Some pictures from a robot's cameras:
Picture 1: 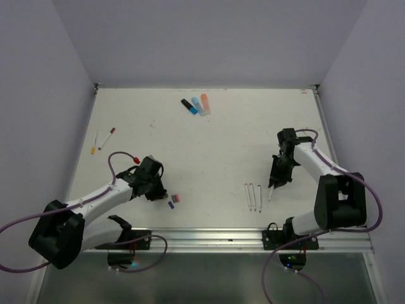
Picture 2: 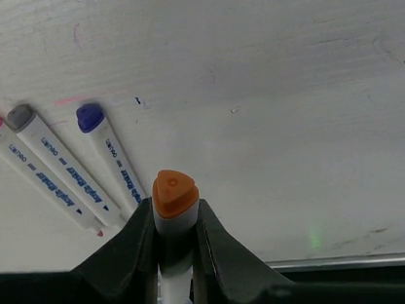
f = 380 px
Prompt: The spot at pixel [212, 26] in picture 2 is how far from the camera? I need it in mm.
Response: 142

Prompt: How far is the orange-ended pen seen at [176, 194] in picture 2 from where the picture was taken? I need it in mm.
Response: 106

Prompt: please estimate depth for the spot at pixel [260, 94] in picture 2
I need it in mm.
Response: 165

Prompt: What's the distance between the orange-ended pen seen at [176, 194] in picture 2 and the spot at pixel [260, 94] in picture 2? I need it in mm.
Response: 77

